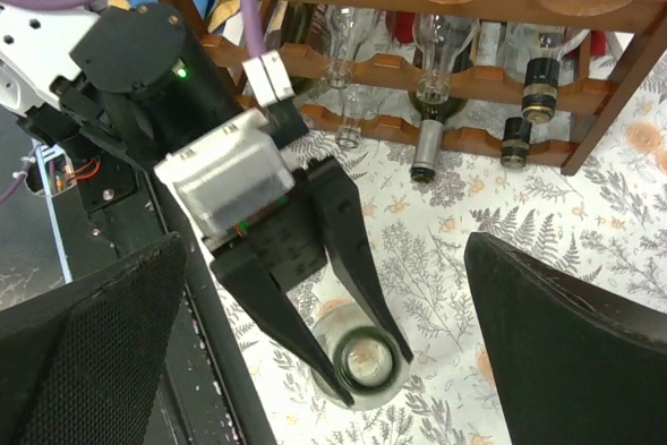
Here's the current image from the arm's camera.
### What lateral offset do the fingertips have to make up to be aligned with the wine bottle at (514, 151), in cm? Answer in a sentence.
The arm's lateral step to align the jaws with the wine bottle at (514, 151) is 20.2 cm right.

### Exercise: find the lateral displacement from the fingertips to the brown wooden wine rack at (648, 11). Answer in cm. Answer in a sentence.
The arm's lateral step to align the jaws with the brown wooden wine rack at (648, 11) is 22.8 cm right.

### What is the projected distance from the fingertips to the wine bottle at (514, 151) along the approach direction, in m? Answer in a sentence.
The approach depth from the fingertips to the wine bottle at (514, 151) is about 0.288 m.

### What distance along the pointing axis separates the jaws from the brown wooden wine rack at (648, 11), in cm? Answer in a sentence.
The forward offset of the brown wooden wine rack at (648, 11) from the gripper's fingertips along the tool axis is 23.5 cm.

